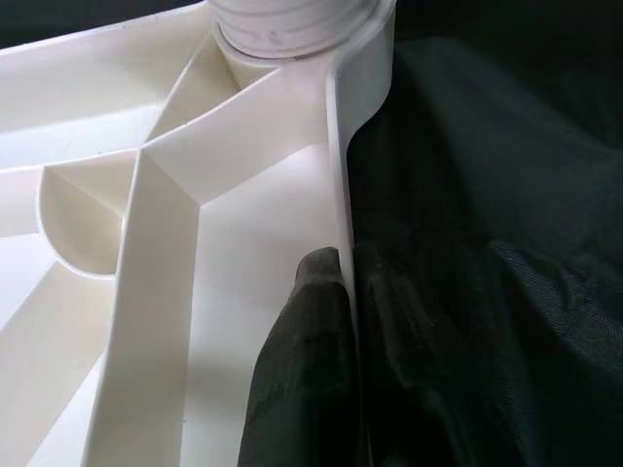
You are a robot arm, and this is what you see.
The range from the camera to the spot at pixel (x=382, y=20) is 12.3cm.
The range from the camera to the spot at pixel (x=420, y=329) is 6.2cm.
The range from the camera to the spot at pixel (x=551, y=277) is 10.2cm.
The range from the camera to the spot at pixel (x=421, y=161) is 12.9cm.
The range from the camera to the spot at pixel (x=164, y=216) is 13.3cm.
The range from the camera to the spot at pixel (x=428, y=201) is 12.1cm.
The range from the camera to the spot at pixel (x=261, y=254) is 13.6cm.
